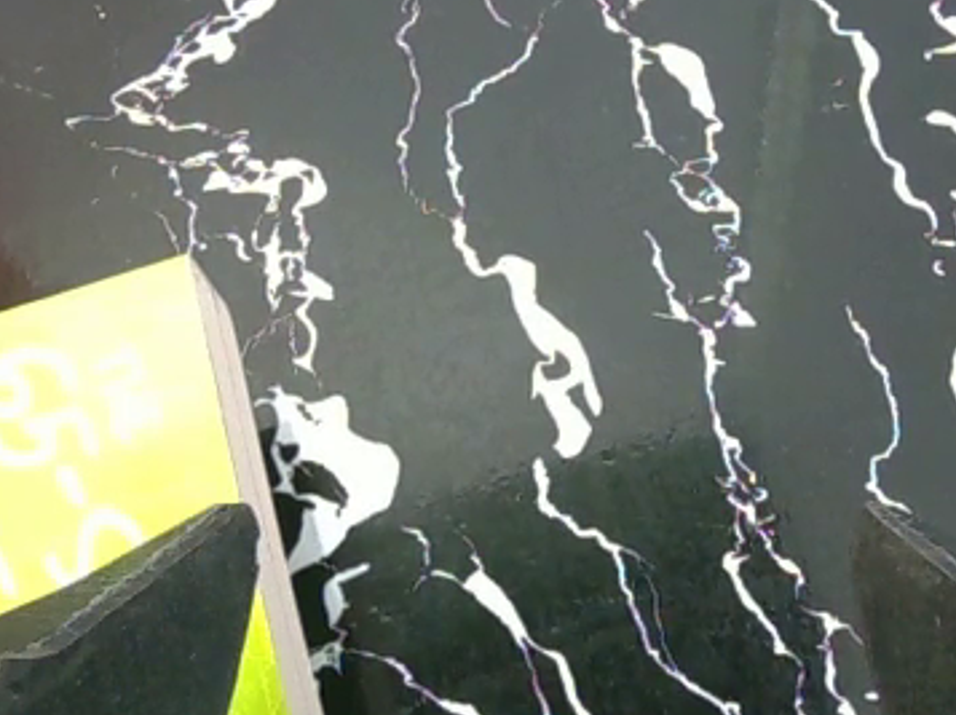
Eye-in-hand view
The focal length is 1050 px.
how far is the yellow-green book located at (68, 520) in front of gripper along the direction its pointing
About 1.3 cm
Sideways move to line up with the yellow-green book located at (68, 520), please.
Left: 7.8 cm
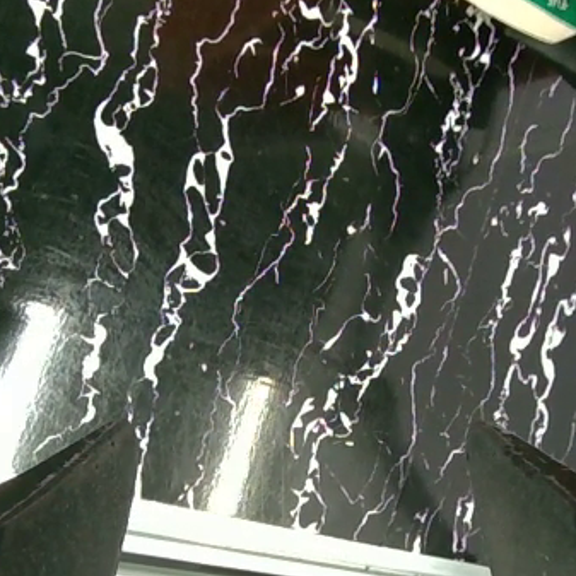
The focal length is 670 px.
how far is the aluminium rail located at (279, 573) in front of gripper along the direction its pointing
About 9.1 cm
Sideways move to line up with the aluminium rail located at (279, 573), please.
Left: 2.2 cm
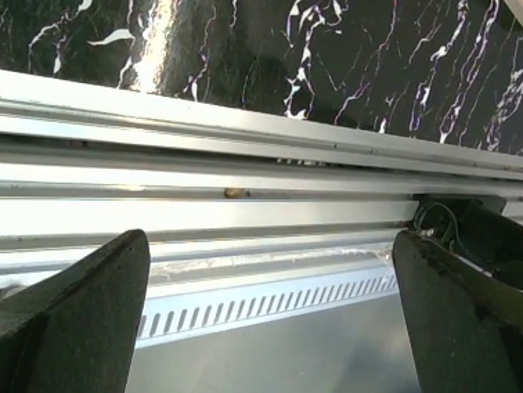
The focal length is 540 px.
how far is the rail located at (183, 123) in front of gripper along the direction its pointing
About 14.5 cm
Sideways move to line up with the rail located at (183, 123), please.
Left: 5.6 cm
